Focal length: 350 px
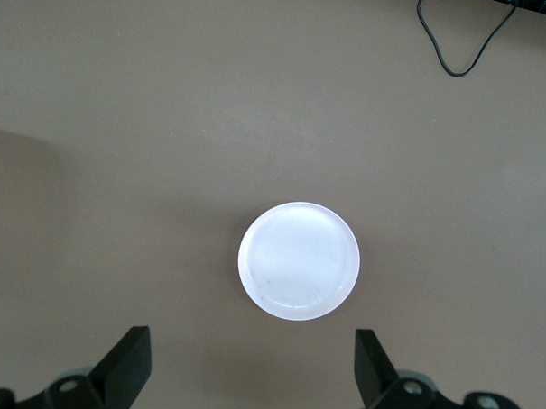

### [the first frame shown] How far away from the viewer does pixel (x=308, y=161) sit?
0.533 meters

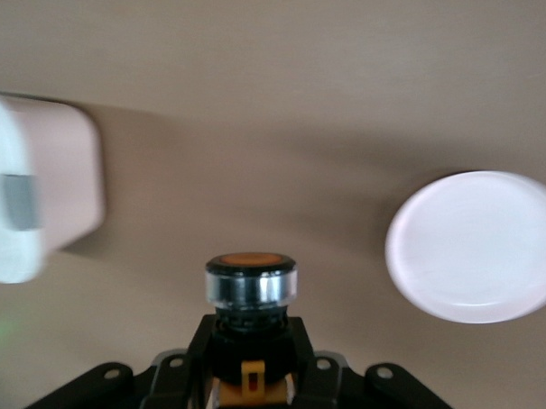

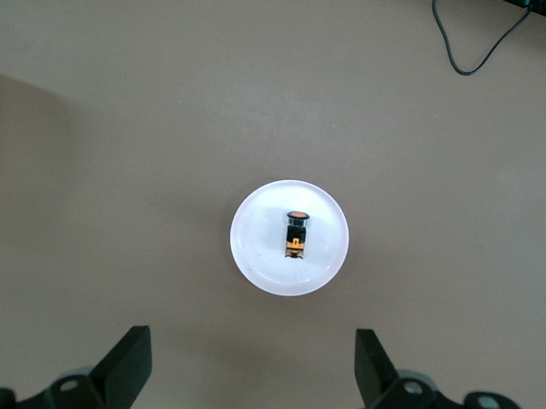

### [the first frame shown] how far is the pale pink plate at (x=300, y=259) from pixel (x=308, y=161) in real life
0.152 meters

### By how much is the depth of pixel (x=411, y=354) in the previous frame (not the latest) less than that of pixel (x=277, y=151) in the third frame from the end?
0.073 meters

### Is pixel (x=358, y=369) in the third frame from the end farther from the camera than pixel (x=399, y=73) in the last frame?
no

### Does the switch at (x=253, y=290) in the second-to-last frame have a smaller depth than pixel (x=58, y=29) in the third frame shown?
yes

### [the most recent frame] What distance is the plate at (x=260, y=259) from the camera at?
0.562 meters

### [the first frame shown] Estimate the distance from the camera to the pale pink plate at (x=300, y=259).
0.540 meters

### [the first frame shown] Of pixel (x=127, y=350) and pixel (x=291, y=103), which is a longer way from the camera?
pixel (x=291, y=103)

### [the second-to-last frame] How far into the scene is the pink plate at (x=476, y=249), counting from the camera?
0.393 meters

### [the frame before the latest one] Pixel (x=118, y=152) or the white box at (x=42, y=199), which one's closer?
the white box at (x=42, y=199)

